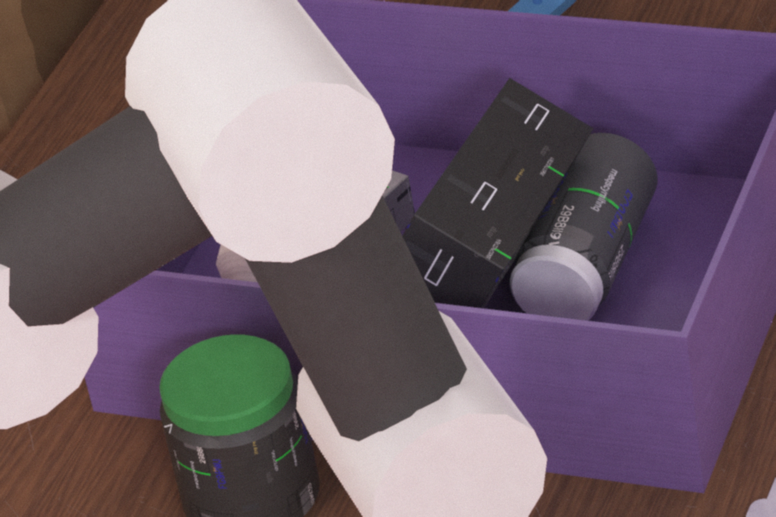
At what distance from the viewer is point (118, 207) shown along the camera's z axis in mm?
1567

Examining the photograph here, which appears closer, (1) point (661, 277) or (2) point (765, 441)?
(2) point (765, 441)

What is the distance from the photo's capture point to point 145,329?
1950 mm

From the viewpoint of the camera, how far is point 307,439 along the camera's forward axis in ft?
6.193

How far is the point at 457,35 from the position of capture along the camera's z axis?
2.107m

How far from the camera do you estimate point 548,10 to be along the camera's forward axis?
7.459 ft

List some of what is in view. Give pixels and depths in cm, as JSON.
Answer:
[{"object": "box", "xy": [492, 195], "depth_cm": 193.3}]

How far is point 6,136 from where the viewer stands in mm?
2267

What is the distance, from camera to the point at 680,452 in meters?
1.859

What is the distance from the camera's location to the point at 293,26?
5.049 feet

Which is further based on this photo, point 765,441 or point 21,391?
point 765,441

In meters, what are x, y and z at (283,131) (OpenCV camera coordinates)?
(-0.049, -0.060, 1.497)

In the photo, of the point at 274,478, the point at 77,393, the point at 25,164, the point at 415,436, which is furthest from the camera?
the point at 25,164

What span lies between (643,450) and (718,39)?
1.014 ft

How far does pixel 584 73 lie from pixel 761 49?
0.126 metres

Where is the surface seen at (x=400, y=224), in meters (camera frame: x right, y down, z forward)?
(0.008, -0.023, 2.105)

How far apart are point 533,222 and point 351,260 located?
37.5 centimetres

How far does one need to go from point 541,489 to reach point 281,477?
9.12 inches
